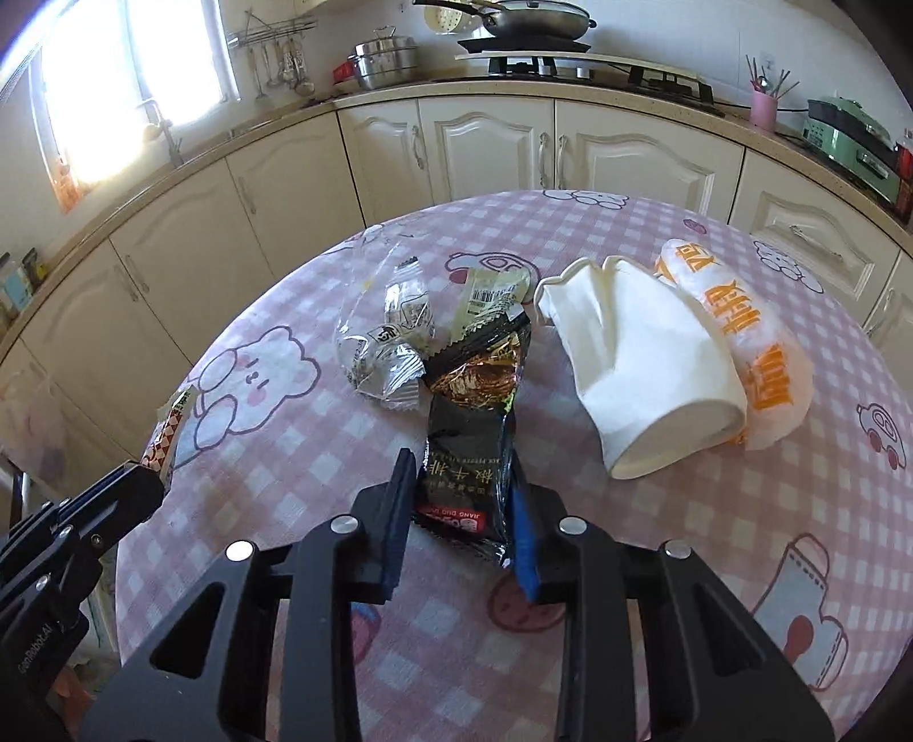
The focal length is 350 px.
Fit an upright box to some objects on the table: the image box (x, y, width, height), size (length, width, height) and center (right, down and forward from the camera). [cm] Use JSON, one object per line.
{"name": "crumpled white paper cup", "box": [534, 256, 213, 223], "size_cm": [8.9, 5.0, 5.2], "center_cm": [6.4, -0.3, 12.2]}

